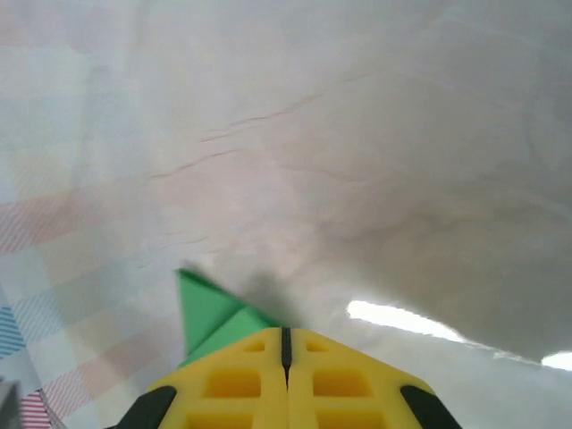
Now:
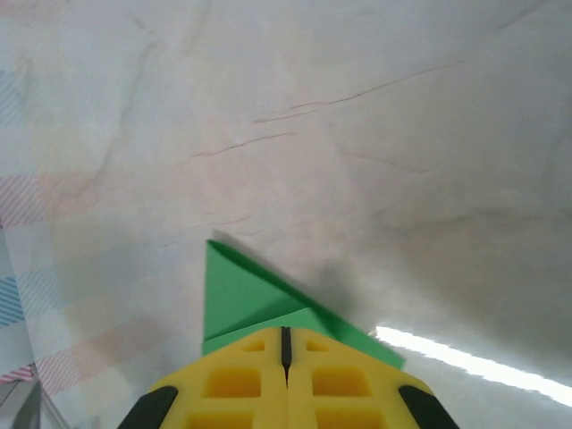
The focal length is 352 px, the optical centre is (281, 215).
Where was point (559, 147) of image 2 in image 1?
[479, 149]
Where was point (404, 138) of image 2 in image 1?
[338, 148]
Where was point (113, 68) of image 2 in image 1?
[66, 94]
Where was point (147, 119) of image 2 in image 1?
[104, 143]
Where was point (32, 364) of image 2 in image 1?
[40, 389]
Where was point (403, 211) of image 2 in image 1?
[347, 221]
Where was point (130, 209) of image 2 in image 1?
[102, 233]
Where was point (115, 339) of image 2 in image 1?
[109, 360]
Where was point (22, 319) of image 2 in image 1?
[23, 346]
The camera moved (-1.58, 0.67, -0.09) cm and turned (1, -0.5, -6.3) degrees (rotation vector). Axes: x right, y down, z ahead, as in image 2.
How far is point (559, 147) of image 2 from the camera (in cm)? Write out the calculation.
In image 1: (479, 149)
Lens distortion: small
Corrected for the turn = (479, 149) rotated by (-1, 0.5, 6.3) degrees = (488, 177)
Shift in x = 488 - 559 = -71 px
Pixels from centre = 488 - 281 = 207 px
Depth = (focal length * move right - pixels from centre * move ahead) / shift = (352 * (-1.58) - 207 * (-0.09)) / (-71) = (-556.16 - (-18.63)) / (-71) = -537.53 / (-71) = 7.6 cm
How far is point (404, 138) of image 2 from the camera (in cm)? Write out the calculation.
In image 1: (338, 148)
Lens distortion: small
Corrected for the turn = (338, 148) rotated by (-1, 0.5, 6.3) degrees = (348, 161)
Shift in x = 348 - 404 = -56 px
Pixels from centre = 348 - 281 = 67 px
Depth = (focal length * move right - pixels from centre * move ahead) / shift = (352 * (-1.58) - 67 * (-0.09)) / (-56) = (-556.16 - (-6.03)) / (-56) = -550.13 / (-56) = 9.8 cm
